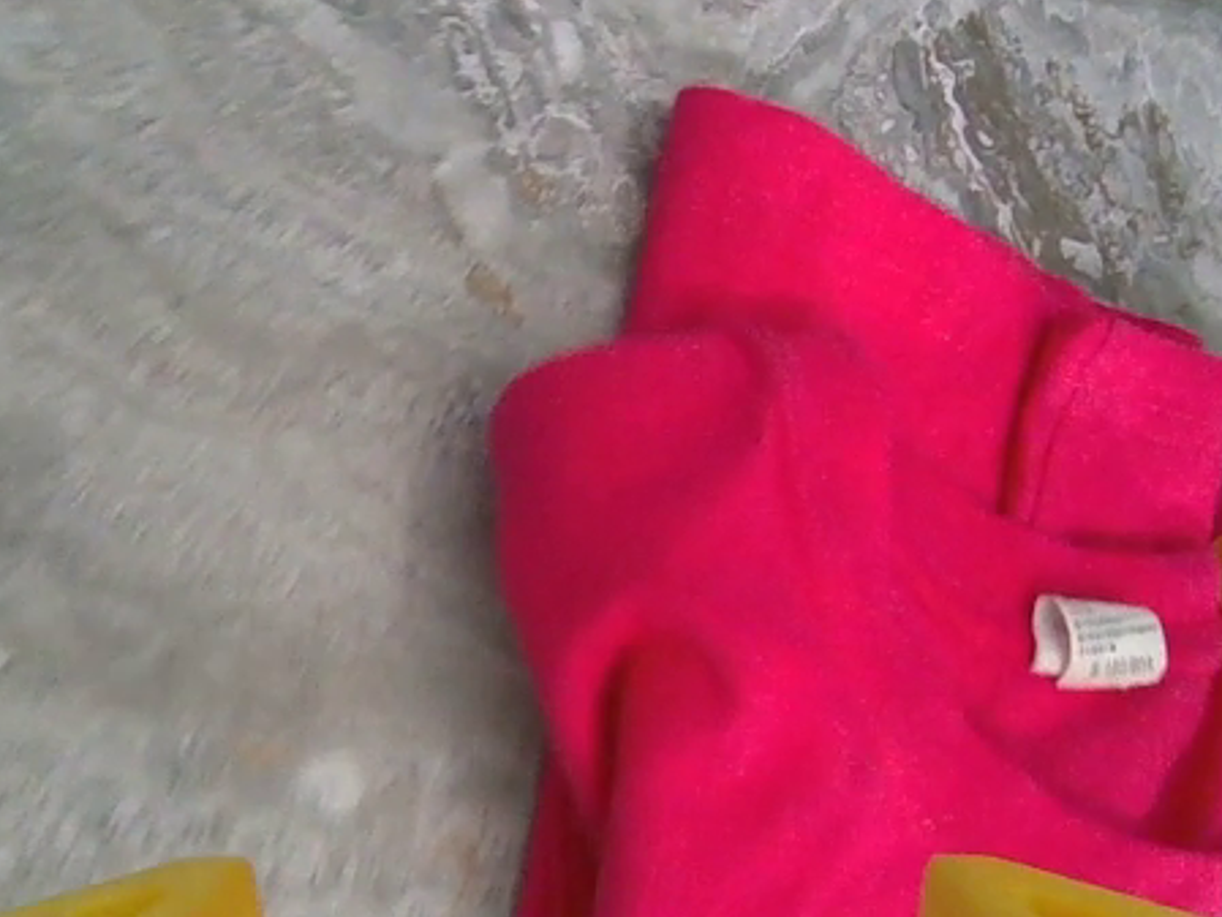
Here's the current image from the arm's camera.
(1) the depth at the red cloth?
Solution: 6.8 in
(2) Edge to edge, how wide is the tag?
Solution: 0.7 in
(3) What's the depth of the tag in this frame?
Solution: 8.8 in
